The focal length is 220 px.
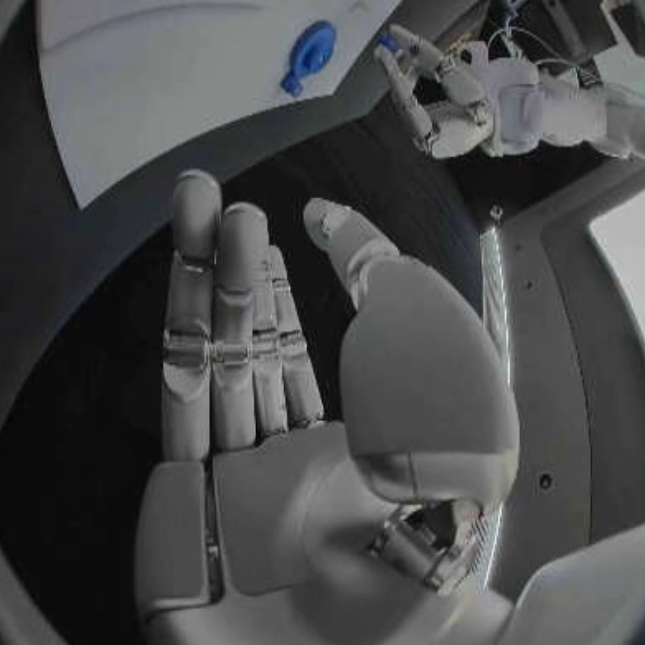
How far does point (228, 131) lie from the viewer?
0.746 ft

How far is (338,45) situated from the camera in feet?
0.648

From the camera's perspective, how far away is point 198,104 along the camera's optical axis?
0.133 m

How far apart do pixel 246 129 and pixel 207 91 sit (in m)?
0.145

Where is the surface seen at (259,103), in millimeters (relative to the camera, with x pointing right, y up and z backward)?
(-74, 200, -199)

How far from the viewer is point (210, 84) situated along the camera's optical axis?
0.411 feet

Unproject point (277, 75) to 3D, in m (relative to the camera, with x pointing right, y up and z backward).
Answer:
(-0.050, 0.213, -0.177)

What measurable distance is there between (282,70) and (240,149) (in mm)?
131

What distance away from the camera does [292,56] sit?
0.162 m

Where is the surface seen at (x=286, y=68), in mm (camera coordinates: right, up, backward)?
(-42, 220, -176)

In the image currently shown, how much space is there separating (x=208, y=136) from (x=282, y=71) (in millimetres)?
105

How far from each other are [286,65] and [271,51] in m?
0.037

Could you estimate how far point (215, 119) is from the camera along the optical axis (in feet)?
0.542

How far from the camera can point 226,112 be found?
0.171 meters

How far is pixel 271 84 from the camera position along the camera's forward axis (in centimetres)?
18.4

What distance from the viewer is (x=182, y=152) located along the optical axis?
0.616 ft
